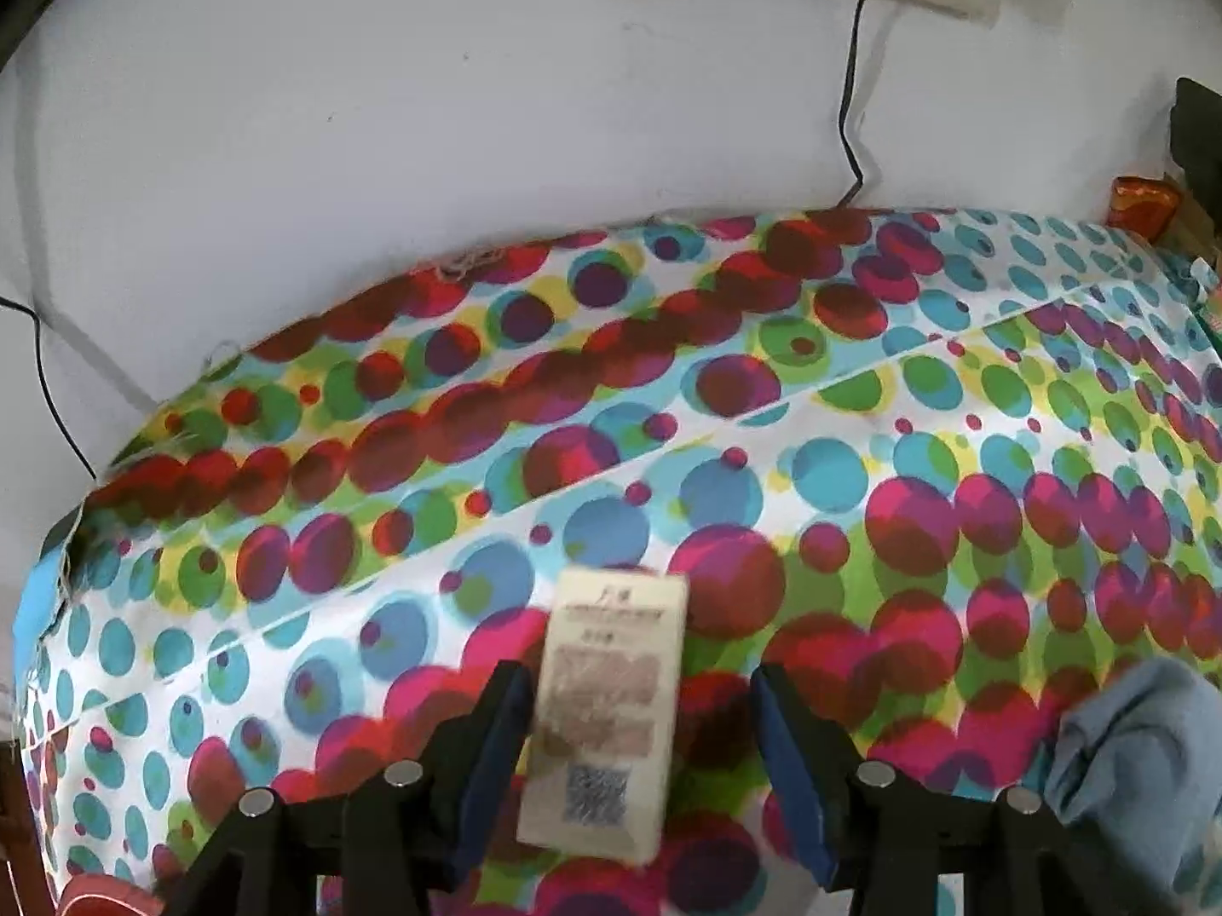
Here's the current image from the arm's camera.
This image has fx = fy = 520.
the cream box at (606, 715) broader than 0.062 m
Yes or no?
No
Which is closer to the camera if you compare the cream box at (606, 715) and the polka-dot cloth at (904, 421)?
The cream box
